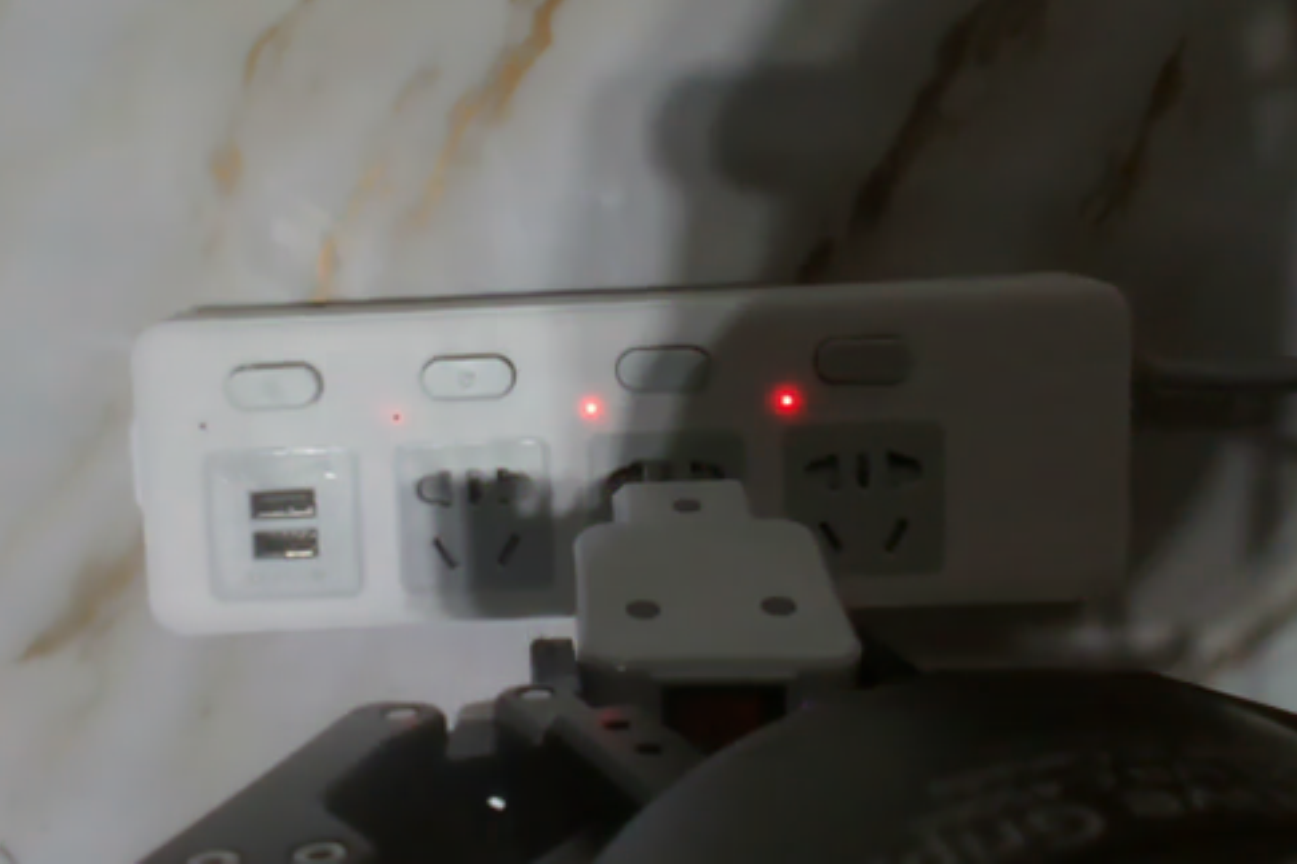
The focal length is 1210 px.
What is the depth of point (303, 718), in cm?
30.0
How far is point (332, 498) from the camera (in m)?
0.261
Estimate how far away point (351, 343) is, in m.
0.259
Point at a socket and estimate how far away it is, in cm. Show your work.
Location: (865, 466)
Endpoints: (784, 500), (942, 500)
Apparent span = 942 - 784 = 158 px
Real span ~ 3.4 cm
Distance from the camera = focal length * real span / apparent span = 1210 * 3.4 / 158 = 26.0 cm
